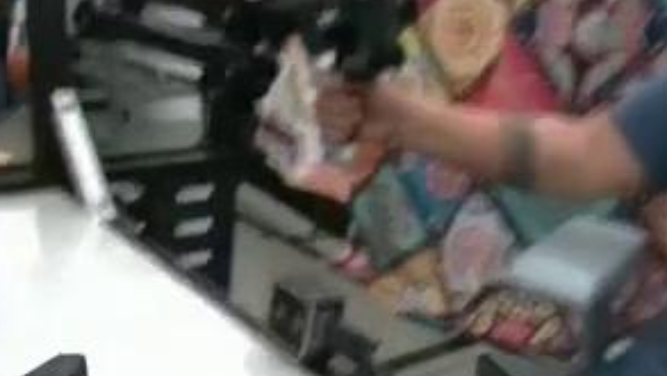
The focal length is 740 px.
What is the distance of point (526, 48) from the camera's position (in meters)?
2.64

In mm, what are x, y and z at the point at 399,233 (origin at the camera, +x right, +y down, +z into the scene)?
(263, 197, 3177)

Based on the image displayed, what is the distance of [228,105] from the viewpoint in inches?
36.35

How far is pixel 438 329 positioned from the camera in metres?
2.80

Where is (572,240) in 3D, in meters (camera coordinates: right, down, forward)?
(0.309, 0.072, 1.030)

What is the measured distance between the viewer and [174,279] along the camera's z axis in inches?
23.53

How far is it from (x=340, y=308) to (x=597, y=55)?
7.243 feet

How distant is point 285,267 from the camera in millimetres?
3214

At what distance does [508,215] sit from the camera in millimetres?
2799

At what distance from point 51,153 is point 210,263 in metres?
0.27

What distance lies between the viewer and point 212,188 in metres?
0.94

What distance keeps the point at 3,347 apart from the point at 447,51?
256.9cm

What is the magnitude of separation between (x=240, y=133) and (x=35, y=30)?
29.8cm

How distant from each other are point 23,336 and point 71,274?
0.11 meters

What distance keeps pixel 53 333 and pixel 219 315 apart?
0.404ft

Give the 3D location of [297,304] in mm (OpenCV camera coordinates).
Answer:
(-24, 75, 471)

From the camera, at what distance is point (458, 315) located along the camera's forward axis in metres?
2.88

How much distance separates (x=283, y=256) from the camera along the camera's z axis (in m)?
3.38
